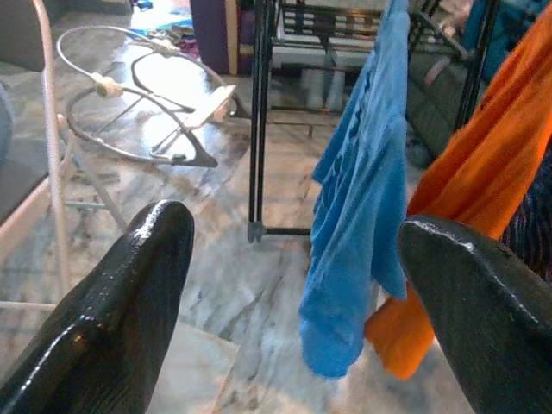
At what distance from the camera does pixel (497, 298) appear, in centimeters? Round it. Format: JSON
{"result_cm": 6}
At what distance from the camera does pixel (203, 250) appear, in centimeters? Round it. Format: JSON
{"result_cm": 104}
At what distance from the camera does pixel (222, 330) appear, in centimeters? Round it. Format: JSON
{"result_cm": 87}
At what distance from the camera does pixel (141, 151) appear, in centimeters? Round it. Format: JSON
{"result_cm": 134}
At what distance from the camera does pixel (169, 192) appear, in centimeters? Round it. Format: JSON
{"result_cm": 119}
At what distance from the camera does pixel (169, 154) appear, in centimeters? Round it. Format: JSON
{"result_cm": 132}
